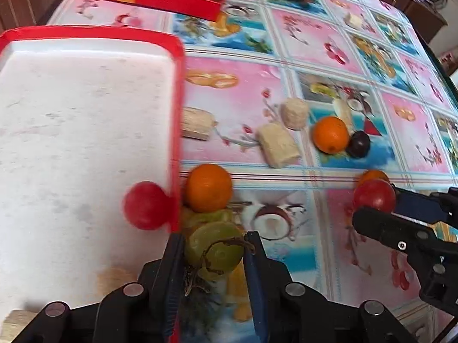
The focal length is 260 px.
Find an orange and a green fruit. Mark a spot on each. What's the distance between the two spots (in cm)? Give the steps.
Orange: at (208, 183), depth ≈ 17.7 cm
Green fruit: at (222, 256), depth ≈ 10.6 cm
Offset in the image plane ≈ 2.9 cm
Depth offset = 17.7 − 10.6 = 7.1 cm
Distance = √(offset in the image plane² + depth offset²) = √(2.9² + 7.1²) = 7.7 cm
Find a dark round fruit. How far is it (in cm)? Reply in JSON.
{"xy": [358, 146], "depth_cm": 23.4}
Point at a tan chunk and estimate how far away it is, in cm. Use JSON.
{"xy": [277, 144], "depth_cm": 20.9}
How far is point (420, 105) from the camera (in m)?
0.333
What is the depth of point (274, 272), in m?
0.086
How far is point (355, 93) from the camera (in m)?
0.295
